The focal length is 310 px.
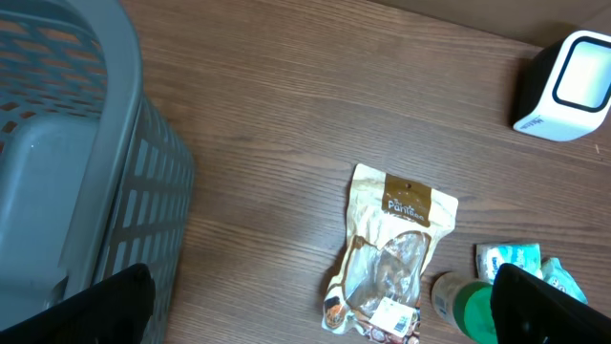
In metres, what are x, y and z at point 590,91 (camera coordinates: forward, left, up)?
(0.396, -0.366, 0.105)

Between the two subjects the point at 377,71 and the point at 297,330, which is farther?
the point at 377,71

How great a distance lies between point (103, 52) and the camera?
0.155 m

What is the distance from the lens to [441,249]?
0.434 m

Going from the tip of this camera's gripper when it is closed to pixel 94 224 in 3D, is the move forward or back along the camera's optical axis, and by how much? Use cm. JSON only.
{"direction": "forward", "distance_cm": 5.5}

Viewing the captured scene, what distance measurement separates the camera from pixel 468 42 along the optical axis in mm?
475

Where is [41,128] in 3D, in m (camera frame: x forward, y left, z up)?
(0.401, 0.347, 0.058)

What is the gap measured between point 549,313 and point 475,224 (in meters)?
0.420

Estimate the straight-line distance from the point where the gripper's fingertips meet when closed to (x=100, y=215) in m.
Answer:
0.116

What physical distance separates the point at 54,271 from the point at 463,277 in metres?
0.515

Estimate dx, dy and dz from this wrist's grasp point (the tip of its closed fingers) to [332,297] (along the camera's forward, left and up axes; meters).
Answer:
(0.293, -0.033, -0.123)

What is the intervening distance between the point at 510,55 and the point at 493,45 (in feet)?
0.102

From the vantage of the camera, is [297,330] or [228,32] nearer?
[297,330]

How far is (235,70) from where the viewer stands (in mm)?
452

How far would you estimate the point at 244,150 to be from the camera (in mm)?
438

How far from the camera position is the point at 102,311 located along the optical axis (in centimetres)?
7.0

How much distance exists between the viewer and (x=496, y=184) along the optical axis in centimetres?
45.0

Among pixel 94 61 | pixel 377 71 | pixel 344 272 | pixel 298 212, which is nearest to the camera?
pixel 94 61

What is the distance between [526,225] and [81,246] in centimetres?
52.1

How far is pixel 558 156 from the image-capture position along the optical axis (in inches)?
18.10

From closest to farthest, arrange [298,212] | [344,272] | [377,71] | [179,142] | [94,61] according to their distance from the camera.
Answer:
[94,61] → [179,142] → [344,272] → [298,212] → [377,71]

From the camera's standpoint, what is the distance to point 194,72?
1.473ft

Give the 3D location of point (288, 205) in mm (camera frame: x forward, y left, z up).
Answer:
(431, 25, -46)

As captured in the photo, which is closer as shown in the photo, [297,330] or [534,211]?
[297,330]

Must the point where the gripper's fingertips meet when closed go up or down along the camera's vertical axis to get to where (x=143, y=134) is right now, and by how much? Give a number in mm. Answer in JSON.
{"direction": "up", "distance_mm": 62}

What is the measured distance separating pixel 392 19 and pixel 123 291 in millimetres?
511

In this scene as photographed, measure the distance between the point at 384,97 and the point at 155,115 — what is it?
1.048 ft
